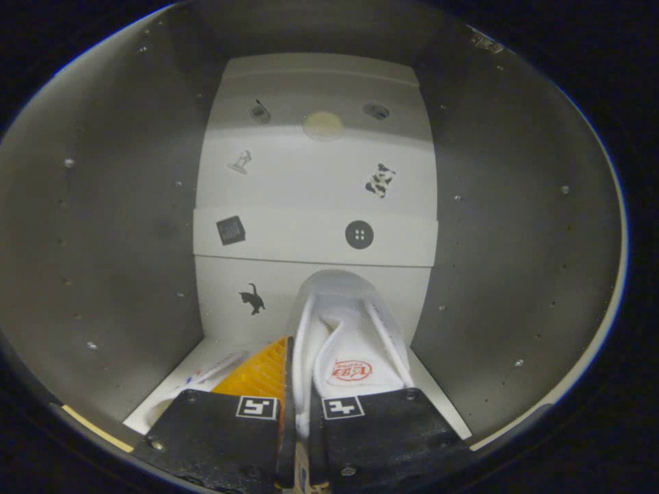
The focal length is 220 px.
Figure out whether the ribbed yellow-orange sole at 257,374 or the white floor panel at 208,360 is nearer the camera.
ribbed yellow-orange sole

Figure out whether the spot at pixel 489,218 or the spot at pixel 409,291 is nearer the camera.
spot at pixel 489,218

Figure out whether the spot at pixel 221,263 or the spot at pixel 179,381 is nearer the camera.
spot at pixel 179,381

How far into the scene is the spot at pixel 276,252, counting from the camera? Report lengths in mm.
290

How much distance separates the camera from the spot at pixel 324,182? Report lengths in mm.
289

